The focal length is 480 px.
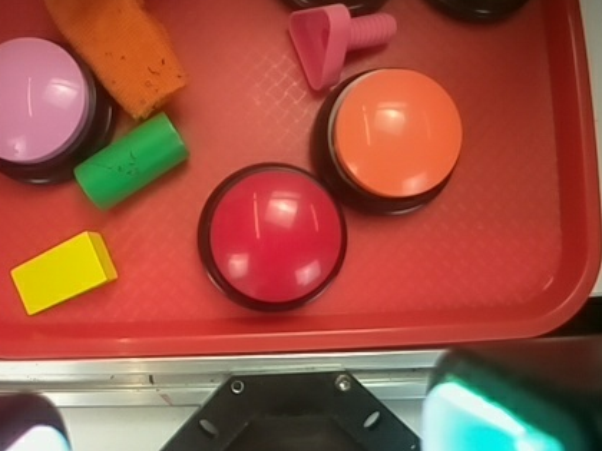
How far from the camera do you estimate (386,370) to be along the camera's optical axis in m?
0.29

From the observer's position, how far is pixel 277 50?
31.2 cm

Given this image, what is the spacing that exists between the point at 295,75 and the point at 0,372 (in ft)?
0.87

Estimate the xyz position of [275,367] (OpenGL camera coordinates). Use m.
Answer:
(-0.015, -0.086, -0.282)

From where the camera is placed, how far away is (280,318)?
293 millimetres

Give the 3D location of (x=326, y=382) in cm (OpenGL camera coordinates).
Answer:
(1.6, -9.4, -28.0)

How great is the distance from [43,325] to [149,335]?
0.224ft

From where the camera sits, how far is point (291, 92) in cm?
31.0

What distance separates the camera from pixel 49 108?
10.11 inches

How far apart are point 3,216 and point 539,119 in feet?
1.19

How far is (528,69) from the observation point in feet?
1.11

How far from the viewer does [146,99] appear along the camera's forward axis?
0.878 ft

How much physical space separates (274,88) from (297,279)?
128mm

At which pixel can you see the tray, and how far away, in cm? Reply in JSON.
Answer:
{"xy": [248, 319], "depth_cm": 28.9}

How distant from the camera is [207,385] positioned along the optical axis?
0.28 metres
